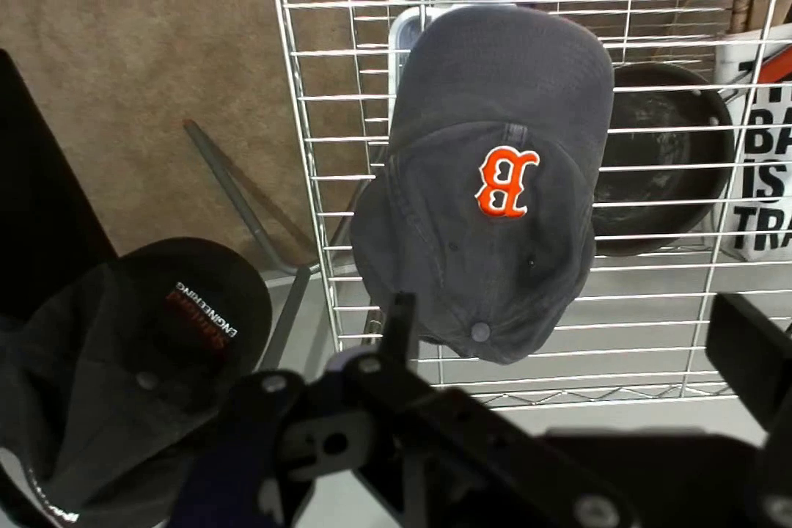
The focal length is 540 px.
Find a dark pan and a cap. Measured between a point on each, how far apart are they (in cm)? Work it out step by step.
Dark pan: pixel (683, 107), depth ~ 71.2 cm
Cap: pixel (471, 233), depth ~ 37.5 cm
Difference across the image ~ 33.9 cm
Depth difference = 71.2 - 37.5 = 33.7 cm
Total distance = sqrt(difference across the image**2 + depth difference**2) = sqrt(33.9**2 + 33.7**2) = 47.8 cm
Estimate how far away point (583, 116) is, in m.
0.370
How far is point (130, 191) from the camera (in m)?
1.394
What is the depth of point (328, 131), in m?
1.362
